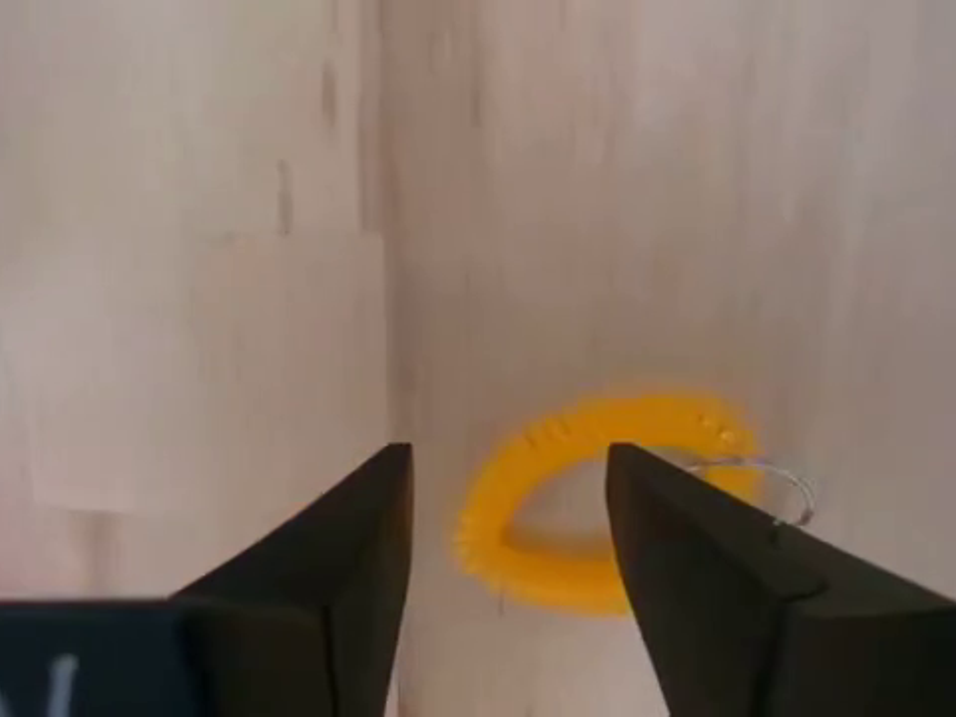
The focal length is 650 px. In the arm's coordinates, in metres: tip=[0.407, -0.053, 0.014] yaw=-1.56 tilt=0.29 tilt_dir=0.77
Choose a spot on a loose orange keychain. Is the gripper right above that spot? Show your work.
Loose orange keychain: at (558, 580)
Going straight down, the gripper lands at: (532, 432)
Gap right in the picture: about 0.006 m
Gap up in the picture: about -0.035 m
Picture right, in the arm's axes = (cos(yaw), sin(yaw)) = (cos(-1.56), sin(-1.56)) = (0.011, -1.000)
Picture up, in the arm's axes = (-sin(yaw), cos(yaw)) = (1.000, 0.011)
Move = gap right * picture right + gap up * picture up = 0.006 * (0.011, -1.000) + (-0.035) * (1.000, 0.011) = (-0.035, -0.006) m
Goal = tip + move = (0.407, -0.053) + (-0.035, -0.006) = (0.372, -0.059) m
Length of the move = sqrt((-0.035)^2 + (-0.006)^2) = 0.036 m
Lined up (within 0.02 m)? 0.036 >= 0.02, so no
